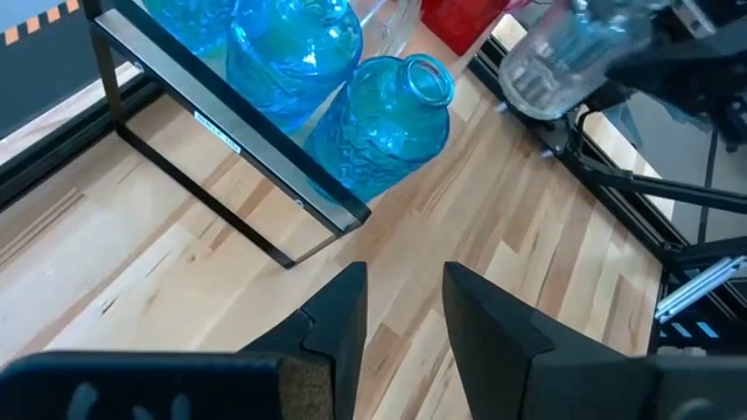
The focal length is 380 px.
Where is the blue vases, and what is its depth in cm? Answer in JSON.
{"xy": [391, 123], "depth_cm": 18.5}
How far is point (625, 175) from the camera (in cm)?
59.0
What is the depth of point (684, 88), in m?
0.243
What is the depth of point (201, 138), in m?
0.376
